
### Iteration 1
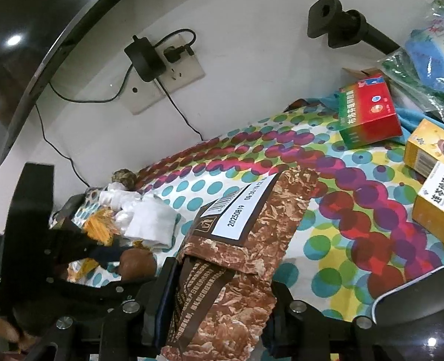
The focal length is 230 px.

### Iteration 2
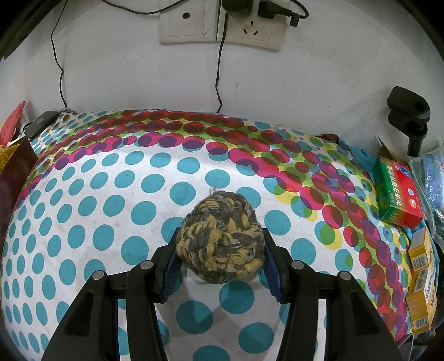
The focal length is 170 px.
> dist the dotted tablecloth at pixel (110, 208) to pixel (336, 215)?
22.3 cm
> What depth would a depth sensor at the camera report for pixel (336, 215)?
14.7 cm
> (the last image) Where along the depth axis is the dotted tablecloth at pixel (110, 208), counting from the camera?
13.6 cm
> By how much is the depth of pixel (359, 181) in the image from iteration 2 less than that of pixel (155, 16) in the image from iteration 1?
10.6 cm
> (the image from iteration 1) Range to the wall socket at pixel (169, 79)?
36.6 cm
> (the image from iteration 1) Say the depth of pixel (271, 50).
31.3 cm
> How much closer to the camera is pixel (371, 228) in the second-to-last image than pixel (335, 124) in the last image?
6.4 cm
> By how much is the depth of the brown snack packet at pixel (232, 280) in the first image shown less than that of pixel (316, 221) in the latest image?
6.5 cm
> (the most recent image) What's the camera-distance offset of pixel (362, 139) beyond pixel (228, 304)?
12.6 cm
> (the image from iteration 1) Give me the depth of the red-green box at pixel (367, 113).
20.5 cm
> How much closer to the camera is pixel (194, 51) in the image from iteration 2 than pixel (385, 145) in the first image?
2.8 cm
